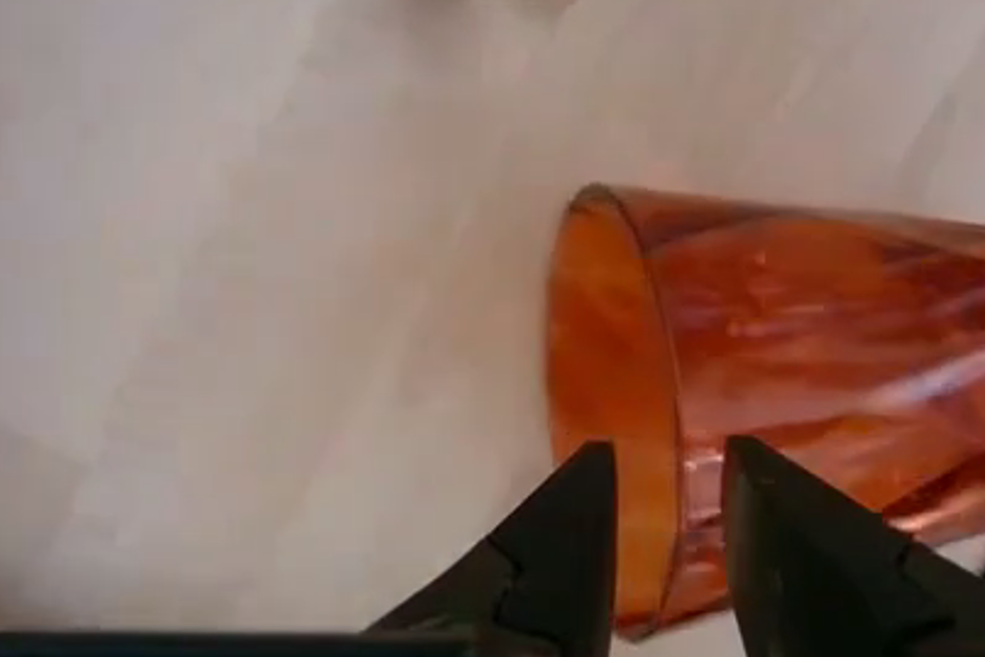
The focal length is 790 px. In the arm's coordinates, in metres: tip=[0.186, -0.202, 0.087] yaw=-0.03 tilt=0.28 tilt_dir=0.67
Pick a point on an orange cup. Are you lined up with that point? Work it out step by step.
Orange cup: pixel (937, 352)
Spot straight below the gripper: (533, 343)
Gap right in the picture ~ 0.057 m
Gap up in the picture ~ 0.012 m
Picture right, in the arm's axes = (cos(yaw), sin(yaw)) = (cos(-0.03), sin(-0.03)) = (1.000, -0.030)
Picture up, in the arm's axes = (-sin(yaw), cos(yaw)) = (0.030, 1.000)
Move = gap right * picture right + gap up * picture up = 0.057 * (1.000, -0.030) + 0.012 * (0.030, 1.000) = (0.057, 0.010) m
New position = tip + move = (0.186, -0.202) + (0.057, 0.010) = (0.243, -0.192) m
Length of the move = sqrt(0.057**2 + 0.010**2) = 0.058 m
Lined up (within 0.02 m)? 0.058 >= 0.02, so no
